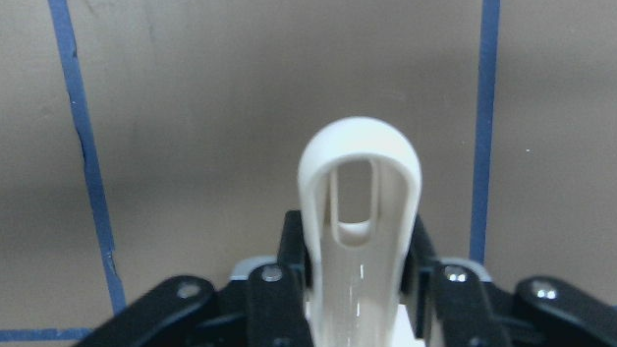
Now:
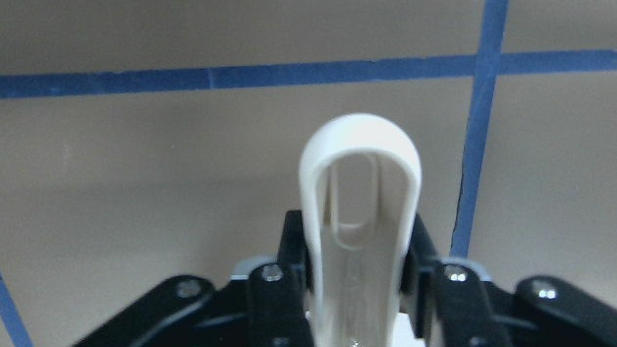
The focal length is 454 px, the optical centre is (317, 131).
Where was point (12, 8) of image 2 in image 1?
hidden
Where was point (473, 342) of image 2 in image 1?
on the gripper
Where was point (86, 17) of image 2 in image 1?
hidden
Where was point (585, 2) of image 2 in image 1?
hidden
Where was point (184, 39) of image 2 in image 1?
hidden
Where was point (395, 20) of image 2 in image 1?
hidden
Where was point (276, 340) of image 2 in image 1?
on the gripper
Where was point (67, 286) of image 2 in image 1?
out of view
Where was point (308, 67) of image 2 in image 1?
hidden
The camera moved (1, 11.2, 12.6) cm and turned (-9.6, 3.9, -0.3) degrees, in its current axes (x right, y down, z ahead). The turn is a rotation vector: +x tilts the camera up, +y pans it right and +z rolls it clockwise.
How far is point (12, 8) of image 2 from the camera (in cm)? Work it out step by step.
Match in image 1: hidden, so can't triangulate
Depth by eye ≈ 17.5 cm
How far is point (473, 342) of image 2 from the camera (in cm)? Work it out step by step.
Match in image 1: it moves with the camera, so can't triangulate
Depth by eye ≈ 8.1 cm
